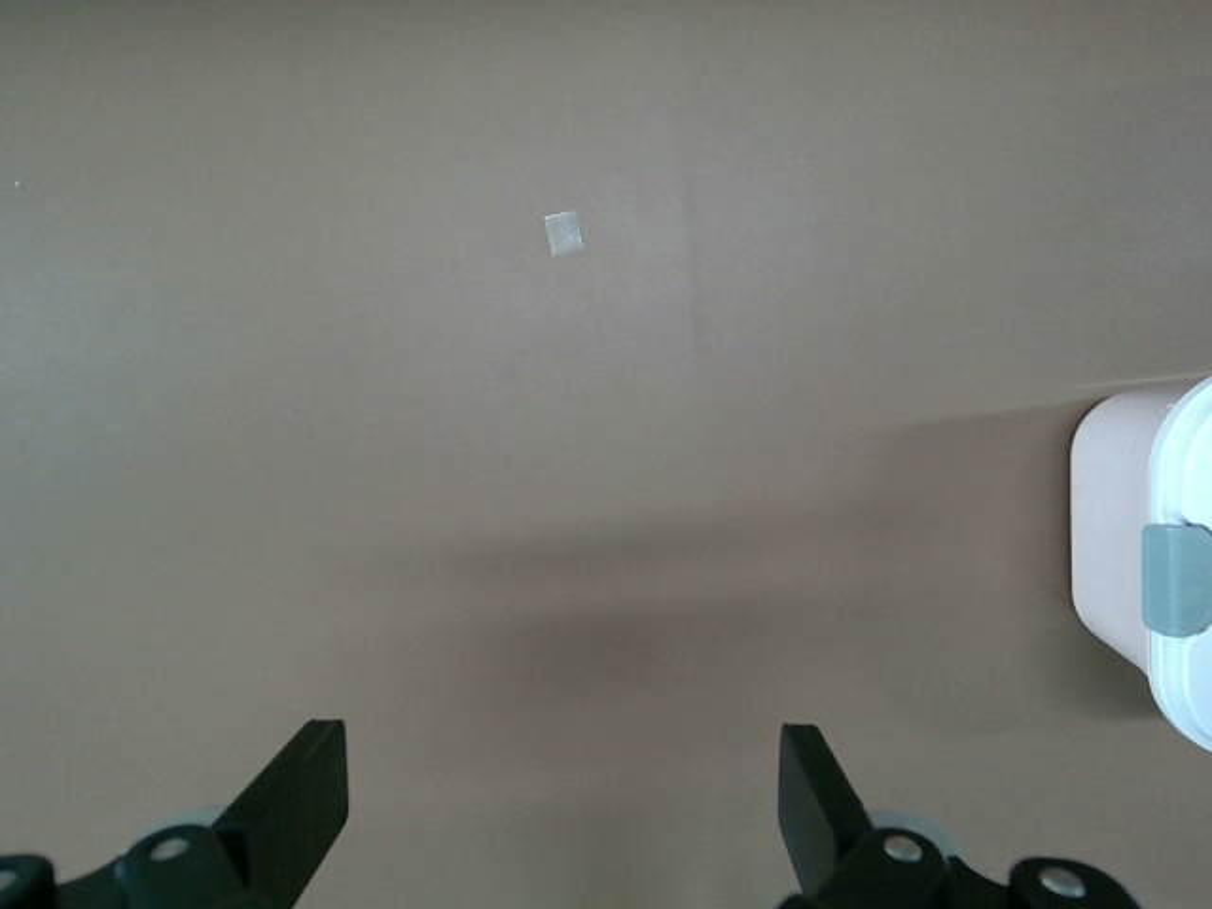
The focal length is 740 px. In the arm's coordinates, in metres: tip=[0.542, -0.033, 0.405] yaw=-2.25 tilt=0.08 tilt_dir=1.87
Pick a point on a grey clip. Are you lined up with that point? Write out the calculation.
Grey clip: at (1176, 550)
Going straight down, the gripper lands at: (622, 461)
Error right in the picture ~ 0.324 m
Error up in the picture ~ -0.032 m
Picture right, in the arm's axes = (cos(yaw), sin(yaw)) = (cos(-2.25), sin(-2.25)) = (-0.628, -0.778)
Picture up, in the arm's axes = (-sin(yaw), cos(yaw)) = (0.778, -0.628)
Move = error right * picture right + error up * picture up = 0.324 * (-0.628, -0.778) + (-0.032) * (0.778, -0.628) = (-0.228, -0.232) m
Goal = tip + move = (0.542, -0.033) + (-0.228, -0.232) = (0.314, -0.265) m
Length of the move = sqrt((-0.228)**2 + (-0.232)**2) = 0.325 m
Lined up (within 0.02 m)? 0.325 >= 0.02, so no
